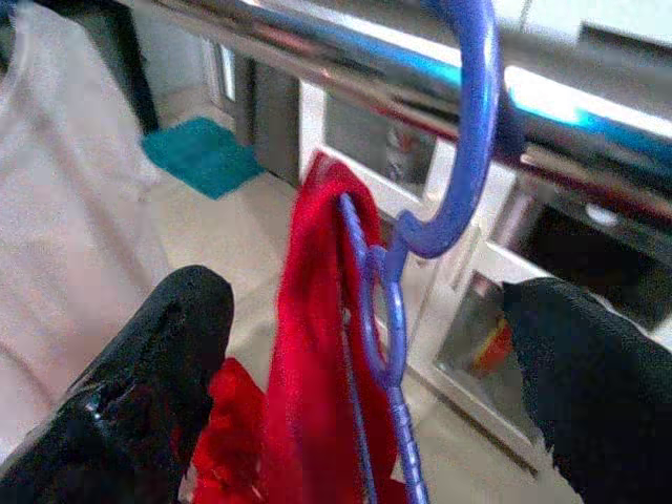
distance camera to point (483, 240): 68 centimeters
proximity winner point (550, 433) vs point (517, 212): Point (550, 433)
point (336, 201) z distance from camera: 16 centimeters
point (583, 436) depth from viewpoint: 8 centimeters
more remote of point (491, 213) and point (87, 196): Point (491, 213)
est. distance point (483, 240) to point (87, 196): 55 centimeters
